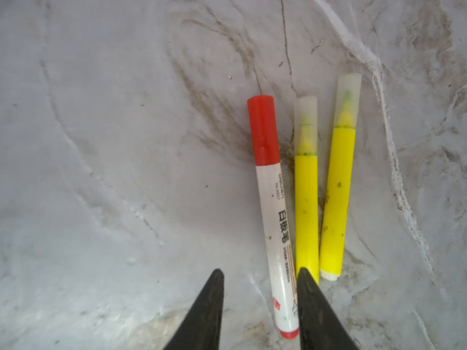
Operator: If you number the objects in this photo along a horizontal line so that the yellow pen at column 348, row 85 gets a smaller number than the red cap at column 262, row 115, do you start counting from the right or left?
Robot: Right.
Operator: A person stands across from the camera looking straight at it. To that person, is the yellow pen at column 348, row 85 on the right or left side of the red cap at column 262, row 115?
Robot: Left.
